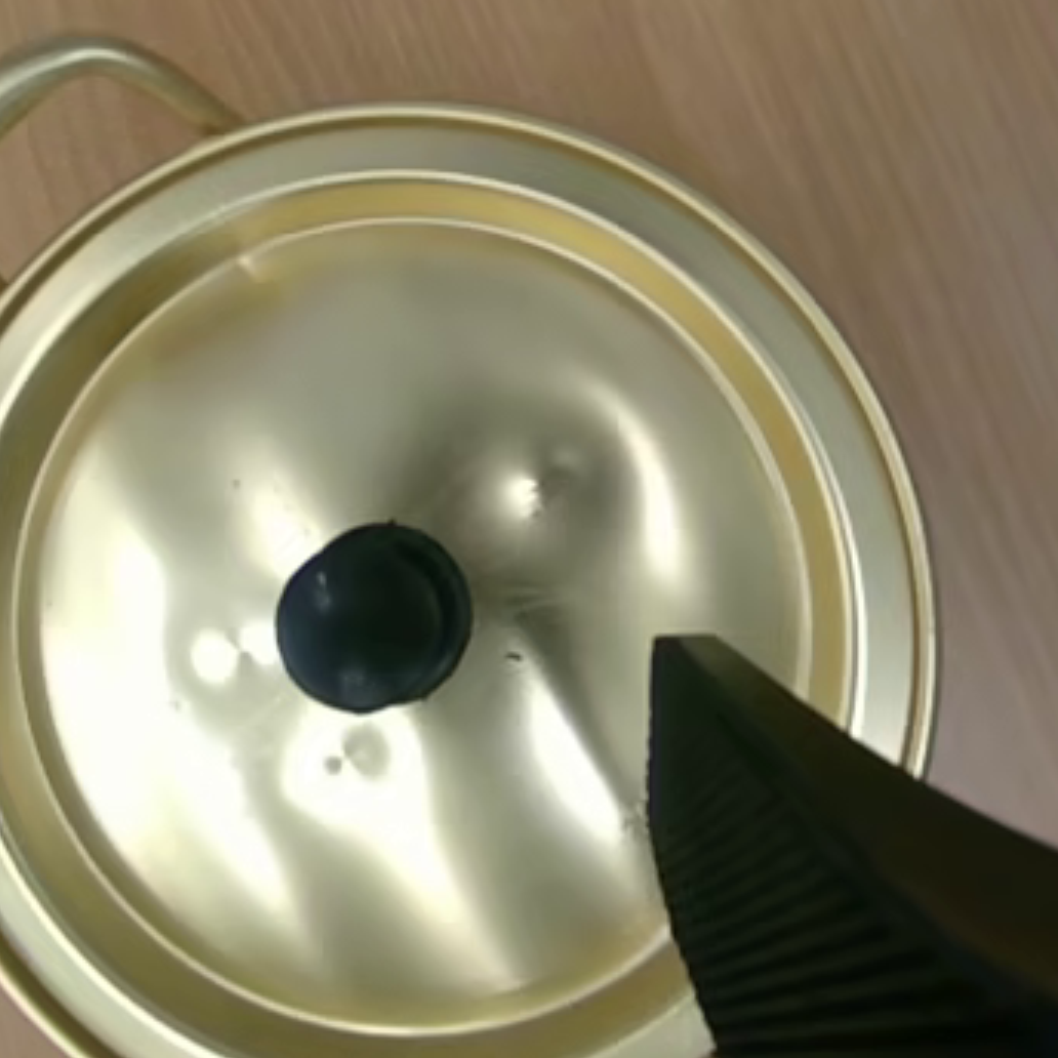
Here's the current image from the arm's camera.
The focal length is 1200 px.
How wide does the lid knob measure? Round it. Approximately 1 in.
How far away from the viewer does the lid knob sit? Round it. Approximately 6 in.
